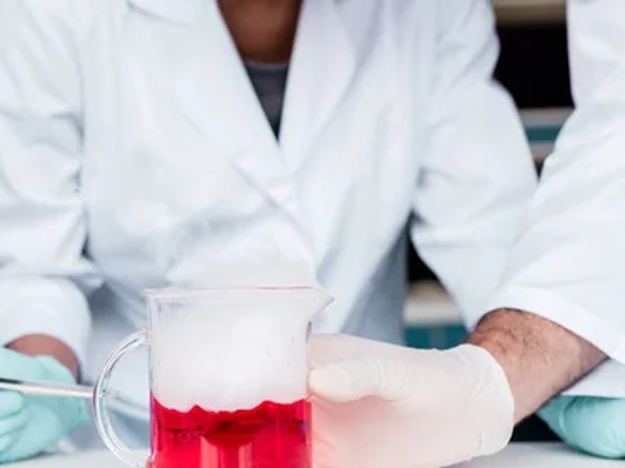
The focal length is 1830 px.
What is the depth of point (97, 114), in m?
1.478
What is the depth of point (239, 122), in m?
1.453
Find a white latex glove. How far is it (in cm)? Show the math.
Location: (404, 407)
Endpoints: (312, 403), (512, 410)
Span in the image = √((512 - 312)² + (410 - 403)²) = 200 px
Actual span ≈ 12.7 cm
Distance from the camera = focal length · actual span / span in the image = 1830 · 12.7 / 200 = 116.2 cm
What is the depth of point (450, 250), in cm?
151.9
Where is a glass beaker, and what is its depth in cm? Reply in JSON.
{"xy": [224, 400], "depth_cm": 100.9}
